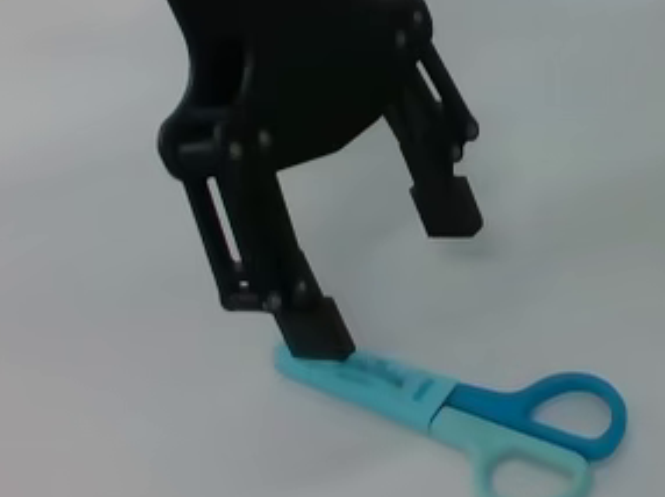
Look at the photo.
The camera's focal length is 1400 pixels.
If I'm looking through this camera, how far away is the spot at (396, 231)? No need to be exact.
20 inches

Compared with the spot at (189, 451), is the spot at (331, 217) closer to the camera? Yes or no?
no

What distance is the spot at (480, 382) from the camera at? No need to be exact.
17 inches

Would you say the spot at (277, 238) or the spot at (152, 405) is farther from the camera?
the spot at (152, 405)

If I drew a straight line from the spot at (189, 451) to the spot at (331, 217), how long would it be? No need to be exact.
4 inches

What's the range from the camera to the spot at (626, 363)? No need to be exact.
17 inches

